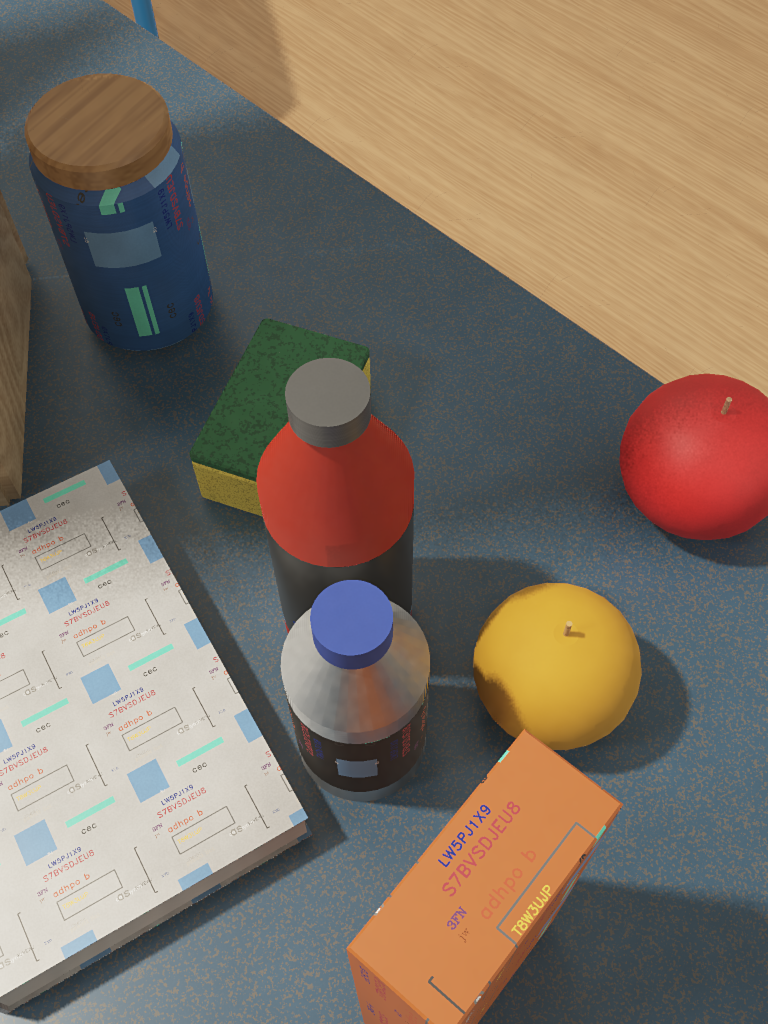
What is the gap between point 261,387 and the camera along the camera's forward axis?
571 millimetres

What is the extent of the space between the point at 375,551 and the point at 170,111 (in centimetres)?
42.9

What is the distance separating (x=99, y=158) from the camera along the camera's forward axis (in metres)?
0.52

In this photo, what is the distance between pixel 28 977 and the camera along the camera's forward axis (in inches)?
17.42

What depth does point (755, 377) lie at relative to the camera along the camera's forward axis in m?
1.73

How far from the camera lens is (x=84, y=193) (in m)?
0.53

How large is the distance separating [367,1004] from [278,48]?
6.741 ft

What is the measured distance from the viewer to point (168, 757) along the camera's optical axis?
1.598 feet

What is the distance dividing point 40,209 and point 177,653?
1.086 ft

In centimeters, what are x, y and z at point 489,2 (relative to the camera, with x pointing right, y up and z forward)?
(20.7, 99.8, 220.2)

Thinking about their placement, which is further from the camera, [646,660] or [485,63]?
[485,63]

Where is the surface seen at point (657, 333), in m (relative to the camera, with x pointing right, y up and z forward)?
(0.432, 0.282, 1.778)

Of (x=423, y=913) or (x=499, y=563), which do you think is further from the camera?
(x=499, y=563)

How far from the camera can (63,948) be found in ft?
1.47

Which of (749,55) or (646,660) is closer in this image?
(646,660)

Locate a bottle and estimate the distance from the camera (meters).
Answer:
(336, 492), 0.413 meters

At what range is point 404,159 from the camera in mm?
1983

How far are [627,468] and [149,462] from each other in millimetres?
248
